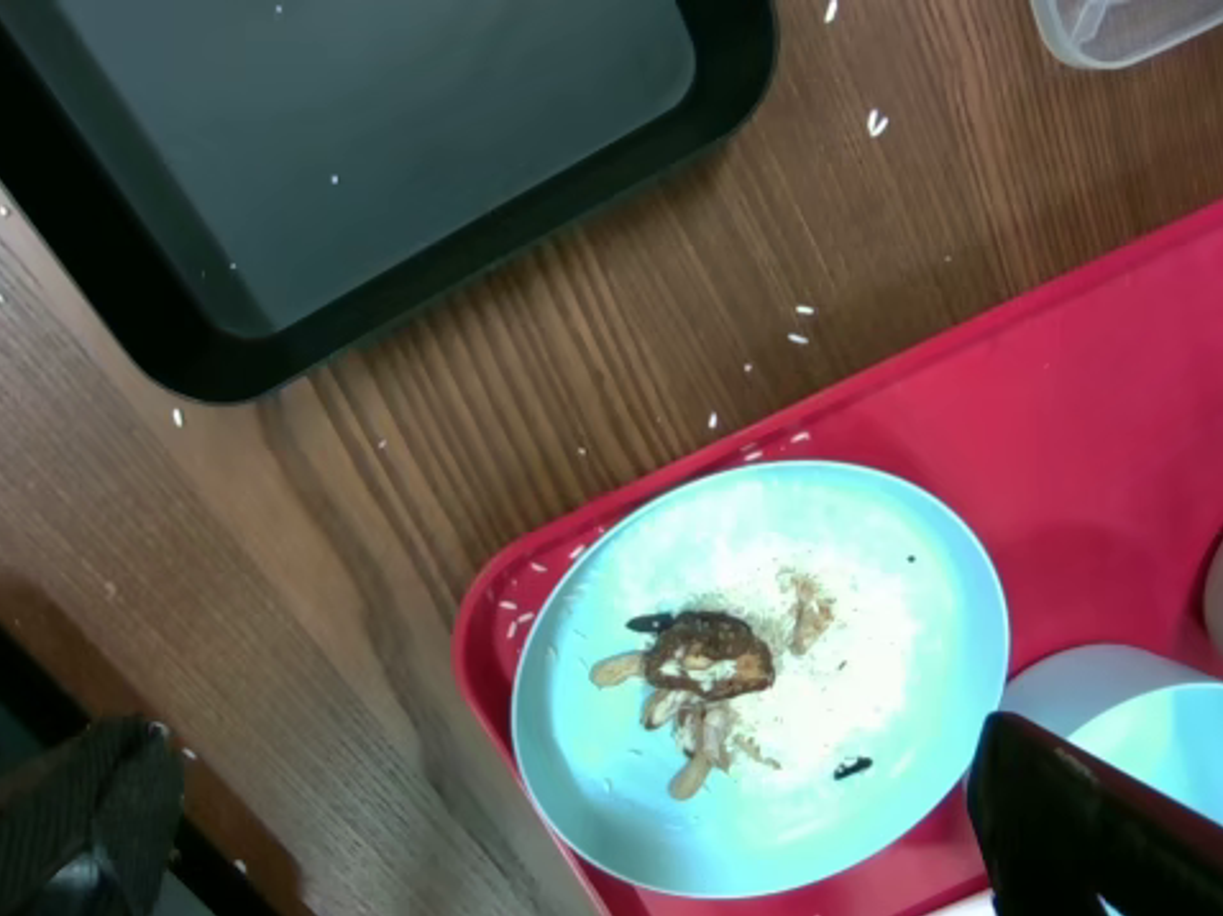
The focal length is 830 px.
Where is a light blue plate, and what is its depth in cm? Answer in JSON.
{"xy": [745, 843], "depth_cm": 33.5}
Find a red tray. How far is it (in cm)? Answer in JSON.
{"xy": [1098, 413], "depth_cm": 30.2}
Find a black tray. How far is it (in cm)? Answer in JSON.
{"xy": [223, 331], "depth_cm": 25.1}
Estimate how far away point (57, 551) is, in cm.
27.2
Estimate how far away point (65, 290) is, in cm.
24.6
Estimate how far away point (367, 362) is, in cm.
26.4
